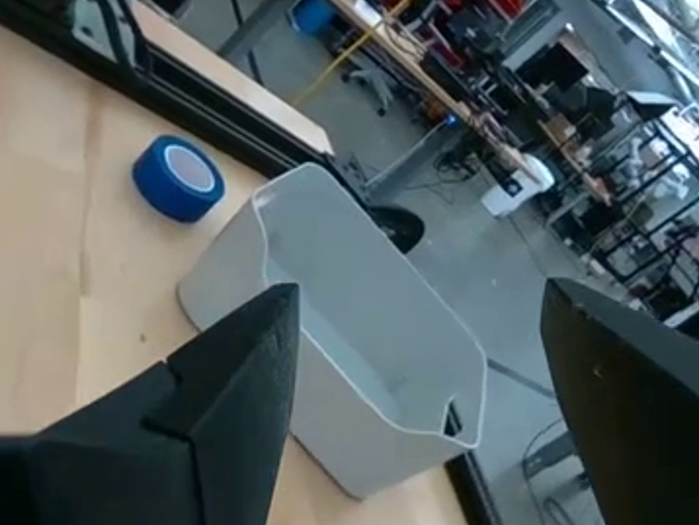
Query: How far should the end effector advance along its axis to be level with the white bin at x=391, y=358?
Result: Something like 31.6 centimeters.
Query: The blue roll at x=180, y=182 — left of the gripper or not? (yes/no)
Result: Yes.
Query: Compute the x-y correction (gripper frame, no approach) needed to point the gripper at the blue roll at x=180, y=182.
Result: Shift 13.0 centimeters to the left and 8.3 centimeters down.
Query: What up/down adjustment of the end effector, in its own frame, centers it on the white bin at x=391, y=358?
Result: The gripper's vertical error to the white bin at x=391, y=358, expressed in its own frame, is 23.2 centimeters down.
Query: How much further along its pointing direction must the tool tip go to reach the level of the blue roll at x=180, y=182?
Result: 30.0 centimeters from the fingertips.
